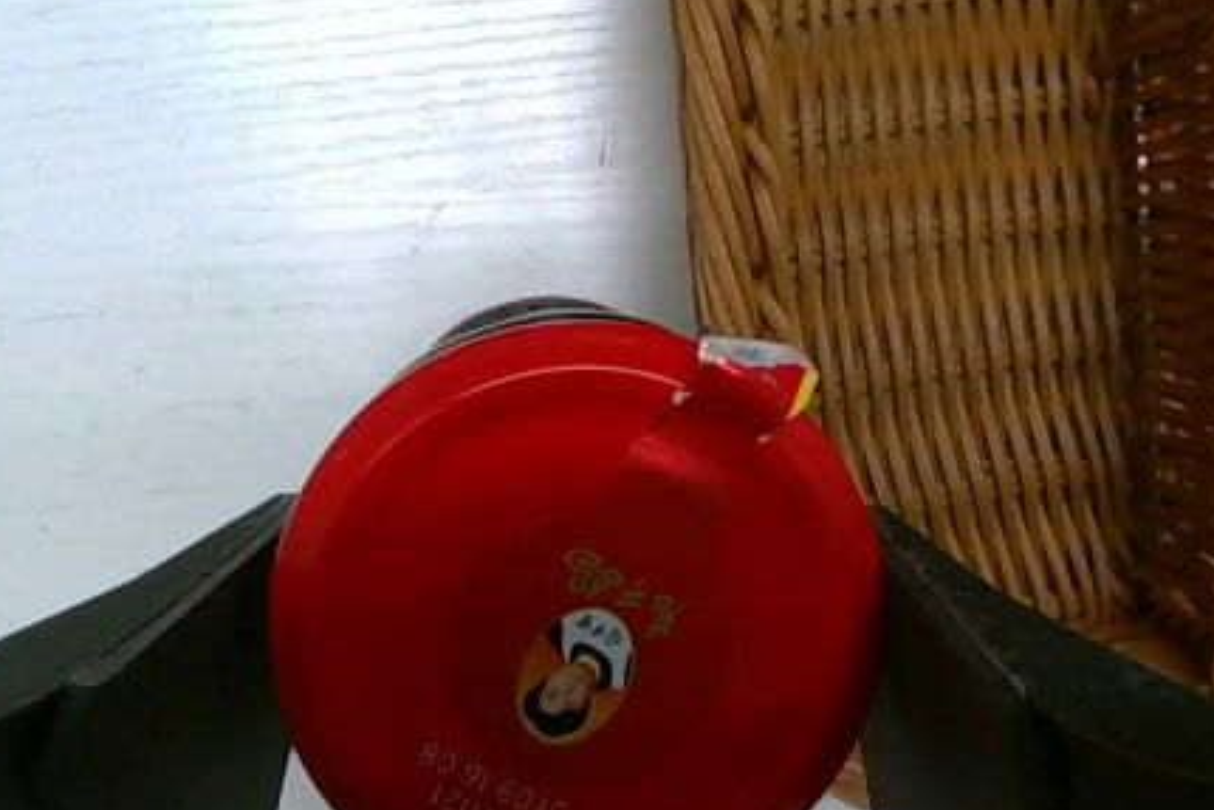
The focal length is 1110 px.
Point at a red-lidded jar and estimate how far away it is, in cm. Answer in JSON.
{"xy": [574, 588], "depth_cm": 10.9}
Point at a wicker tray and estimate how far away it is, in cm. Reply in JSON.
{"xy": [1139, 221], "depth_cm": 24.2}
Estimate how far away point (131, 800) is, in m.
0.092
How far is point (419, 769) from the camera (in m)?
0.111
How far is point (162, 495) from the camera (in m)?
0.242
